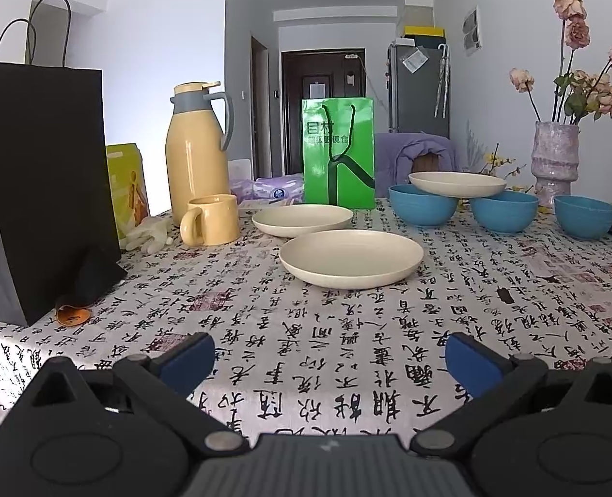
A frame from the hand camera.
Question: How far does the camera sit from the spot at column 441, row 174? Answer in a sentence.
Answer: The spot at column 441, row 174 sits about 0.72m away.

Question: What is the distance between the spot at column 605, row 327 and the spot at column 206, row 32, measured point to point? Answer in a sentence.
Answer: It's about 3.28m.

Question: If you stretched a string from the spot at column 265, row 102 straight to the spot at column 305, row 59, how long would it be? Tell me briefly.
Answer: approx 1.11m

Question: Give the depth of the spot at column 265, row 102 relative to the camera. Tell me briefly.
Answer: 4.21m from the camera.

